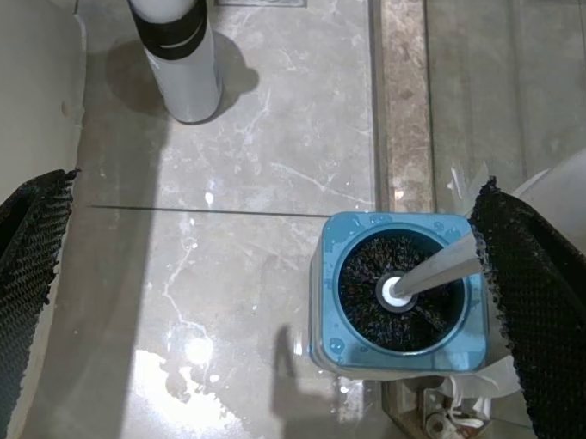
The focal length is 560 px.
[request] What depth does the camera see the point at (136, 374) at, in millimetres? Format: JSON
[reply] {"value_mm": 504}
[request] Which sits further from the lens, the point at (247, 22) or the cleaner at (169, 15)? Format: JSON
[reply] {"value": "point at (247, 22)"}
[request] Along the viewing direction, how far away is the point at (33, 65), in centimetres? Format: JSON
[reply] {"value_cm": 45.2}
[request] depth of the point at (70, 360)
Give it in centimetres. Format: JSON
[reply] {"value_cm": 50.3}
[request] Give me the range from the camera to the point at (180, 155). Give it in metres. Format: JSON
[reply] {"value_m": 0.562}
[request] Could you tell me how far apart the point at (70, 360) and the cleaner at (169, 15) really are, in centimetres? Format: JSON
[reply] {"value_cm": 32.6}
